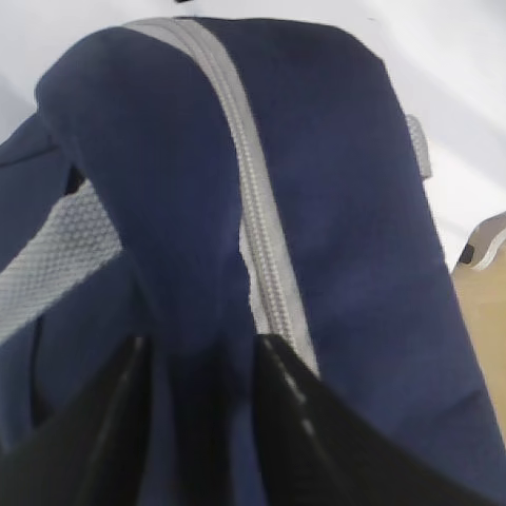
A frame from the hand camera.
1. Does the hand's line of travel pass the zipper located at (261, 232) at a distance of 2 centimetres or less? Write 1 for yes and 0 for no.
0
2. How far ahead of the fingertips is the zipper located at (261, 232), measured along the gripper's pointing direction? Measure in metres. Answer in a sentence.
Looking down the gripper's axis, the fingertips are behind the zipper located at (261, 232) by 0.018 metres.
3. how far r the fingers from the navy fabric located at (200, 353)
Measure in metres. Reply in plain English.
Straight-line range from the fingertips to the navy fabric located at (200, 353): 0.012 metres.
